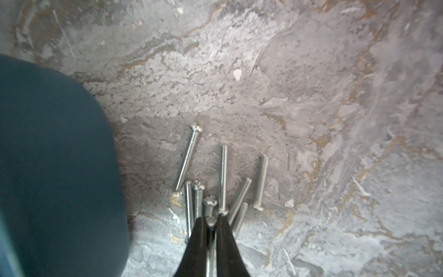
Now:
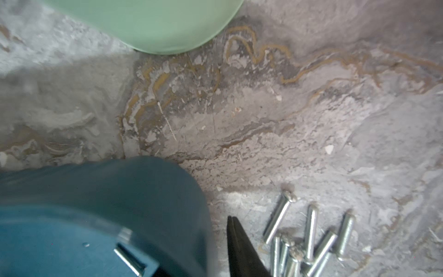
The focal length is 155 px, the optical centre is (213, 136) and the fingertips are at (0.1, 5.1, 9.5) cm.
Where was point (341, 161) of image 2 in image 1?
[251, 89]
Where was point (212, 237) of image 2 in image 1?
[119, 183]
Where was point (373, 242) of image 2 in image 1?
[296, 194]
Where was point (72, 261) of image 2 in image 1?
out of view
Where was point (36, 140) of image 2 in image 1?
out of view
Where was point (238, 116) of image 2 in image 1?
[138, 30]
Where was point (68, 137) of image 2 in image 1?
out of view
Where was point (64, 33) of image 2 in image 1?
out of view
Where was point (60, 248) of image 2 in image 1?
out of view
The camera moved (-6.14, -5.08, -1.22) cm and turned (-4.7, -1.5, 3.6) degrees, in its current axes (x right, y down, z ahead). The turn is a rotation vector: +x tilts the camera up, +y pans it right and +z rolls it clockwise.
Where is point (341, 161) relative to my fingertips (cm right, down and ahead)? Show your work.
Match in image 1: (251, 89)
Lens distortion: small
Without the rotation = (251, 89) rotated by (4.7, 1.5, -3.6) degrees = (253, 72)
Shift in y = 72 - 161 = -89 px
Pixels from centre = 72 - 136 = -64 px
Depth = (focal length * move down - pixels from centre * move ahead) / shift = (155 * (-5.08) - (-64) * (-1.22)) / (-89) = (-787.4 - 78.08) / (-89) = -865.48 / (-89) = 9.7 cm
Right of the camera ≈ 8.1 cm
Down from the camera ≈ 1.4 cm
Offset = (right, down, depth) - fingertips = (8.1, 1.4, 9.7) - (0.1, 5.1, 9.5) = (8.0, -3.7, 0.2) cm
If I closed now, would that point be between the fingertips? no
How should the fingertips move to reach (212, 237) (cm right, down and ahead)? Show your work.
Match in image 1: (119, 183)
Lens distortion: small
Without the rotation = (119, 183) rotated by (4.7, 1.5, -3.6) degrees = (129, 174)
Shift in x = 129 - 212 = -83 px
Pixels from centre = 129 - 213 = -84 px
Depth = (focal length * move right - pixels from centre * move ahead) / shift = (155 * (-6.14) - (-84) * (-1.22)) / (-83) = (-951.7 - 102.48) / (-83) = -1054.18 / (-83) = 12.7 cm
Right of the camera ≈ 0.0 cm
Down from the camera ≈ 7.7 cm
Offset = (right, down, depth) - fingertips = (0.0, 7.7, 12.7) - (0.1, 5.1, 9.5) = (-0.1, 2.6, 3.2) cm
If I closed now, would that point be between the fingertips? no
